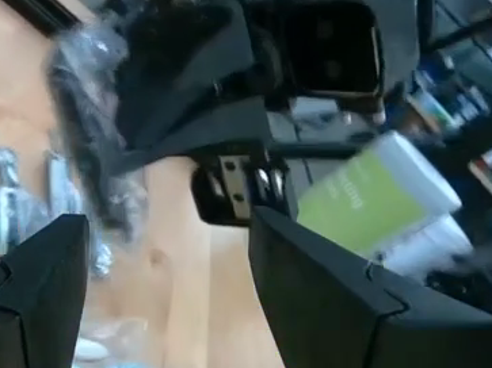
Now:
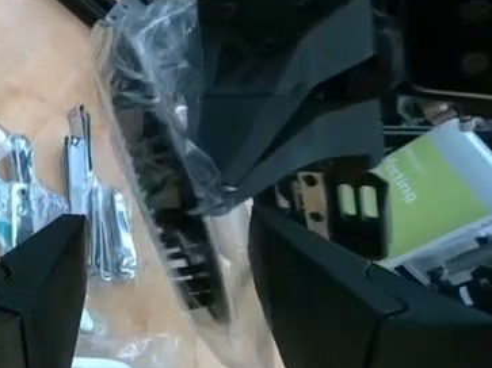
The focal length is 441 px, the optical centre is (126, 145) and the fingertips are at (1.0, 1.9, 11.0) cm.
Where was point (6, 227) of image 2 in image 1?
out of view
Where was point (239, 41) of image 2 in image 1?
[162, 56]
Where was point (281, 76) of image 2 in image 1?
[180, 77]
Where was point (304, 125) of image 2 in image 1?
[203, 113]
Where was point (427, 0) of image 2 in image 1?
[298, 25]
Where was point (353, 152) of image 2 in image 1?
[245, 135]
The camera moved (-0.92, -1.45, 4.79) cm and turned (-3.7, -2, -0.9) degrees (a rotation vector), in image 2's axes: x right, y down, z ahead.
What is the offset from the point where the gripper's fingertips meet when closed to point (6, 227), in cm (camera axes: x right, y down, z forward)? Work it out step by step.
Same point in image 1: out of view, so can't triangulate
Depth: about 26.7 cm
Right of the camera: about -7.4 cm
Down from the camera: about 5.1 cm
Offset = (right, down, depth) - fingertips = (-7.4, 5.1, 26.7) - (1.0, 1.9, 11.0) = (-8.4, 3.2, 15.7) cm
If I closed now, would that point be between the fingertips? no
